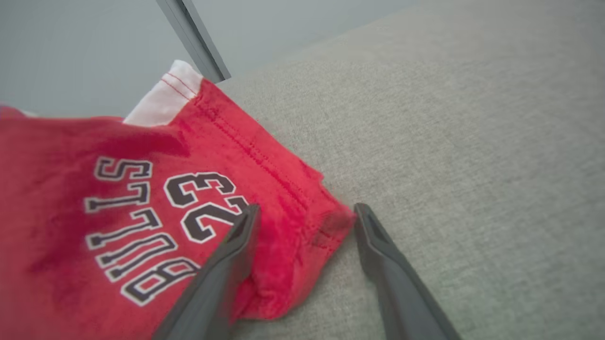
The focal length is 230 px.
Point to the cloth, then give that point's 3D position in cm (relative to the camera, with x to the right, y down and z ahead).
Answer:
[118, 199], at (-8.2, 0.4, 10.3)

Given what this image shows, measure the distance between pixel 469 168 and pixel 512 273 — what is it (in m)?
0.047

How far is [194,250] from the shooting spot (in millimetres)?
95

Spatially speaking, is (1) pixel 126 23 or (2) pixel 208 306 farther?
(1) pixel 126 23

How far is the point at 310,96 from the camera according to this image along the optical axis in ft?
0.602

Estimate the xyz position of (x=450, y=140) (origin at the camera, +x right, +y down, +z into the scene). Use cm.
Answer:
(7.4, -2.5, 11.6)

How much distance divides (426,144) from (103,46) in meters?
0.726

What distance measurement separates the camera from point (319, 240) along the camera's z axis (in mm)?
96

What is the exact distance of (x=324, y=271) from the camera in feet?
0.316

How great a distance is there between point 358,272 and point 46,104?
0.883 metres

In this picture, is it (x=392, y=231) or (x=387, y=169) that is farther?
(x=387, y=169)

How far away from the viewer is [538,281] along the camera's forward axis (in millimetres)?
71

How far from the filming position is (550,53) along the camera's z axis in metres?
0.138

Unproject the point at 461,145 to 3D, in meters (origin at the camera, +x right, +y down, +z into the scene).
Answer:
(0.077, -0.021, 0.111)

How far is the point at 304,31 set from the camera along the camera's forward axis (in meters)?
0.567

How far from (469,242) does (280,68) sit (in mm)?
241

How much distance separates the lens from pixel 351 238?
101 mm

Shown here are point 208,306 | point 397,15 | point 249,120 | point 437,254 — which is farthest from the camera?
point 397,15
